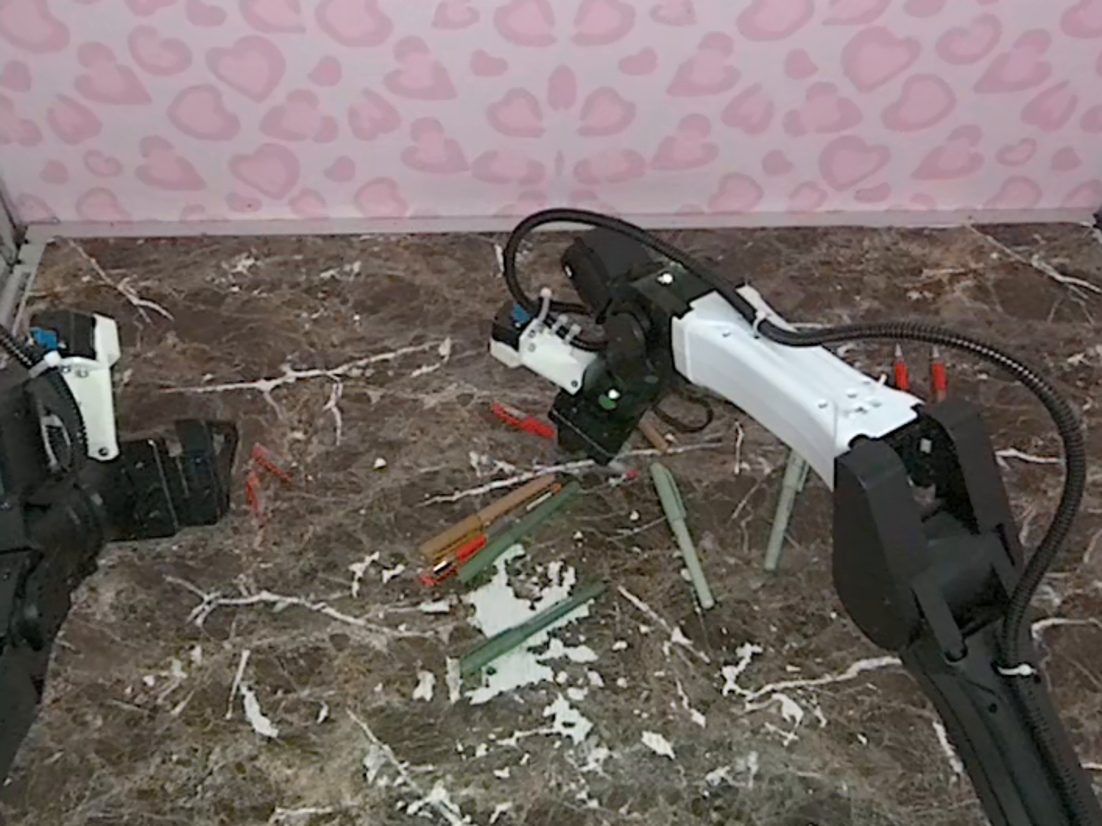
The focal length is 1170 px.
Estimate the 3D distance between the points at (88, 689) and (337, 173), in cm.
56.1
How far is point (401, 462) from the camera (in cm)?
104.9
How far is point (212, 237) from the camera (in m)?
1.245
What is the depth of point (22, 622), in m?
0.553
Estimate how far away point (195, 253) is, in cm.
121.9
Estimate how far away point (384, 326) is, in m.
1.153
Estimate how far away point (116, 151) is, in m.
1.198
